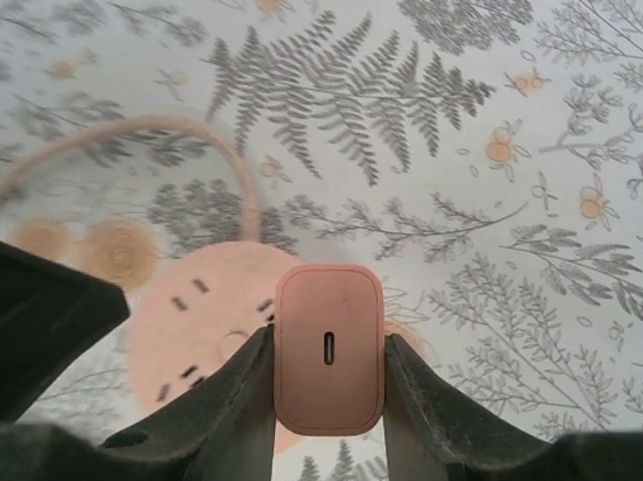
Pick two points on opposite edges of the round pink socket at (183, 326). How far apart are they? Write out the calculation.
Real span ≈ 8.7 cm
Edges: (129, 375), (272, 247)
Span in the image = √((272 − 129)² + (375 − 247)²) = 192 px
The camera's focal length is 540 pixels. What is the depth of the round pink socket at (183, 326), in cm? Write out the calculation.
Depth = focal length × real span / span in the image = 540 × 8.7 / 192 = 24.5 cm
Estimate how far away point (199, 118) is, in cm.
29.3
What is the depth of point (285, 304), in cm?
13.4
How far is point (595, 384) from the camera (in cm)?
27.5
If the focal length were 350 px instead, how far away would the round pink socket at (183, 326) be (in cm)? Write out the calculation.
Depth = focal length × real span / span in the image = 350 × 8.7 / 192 = 15.9 cm
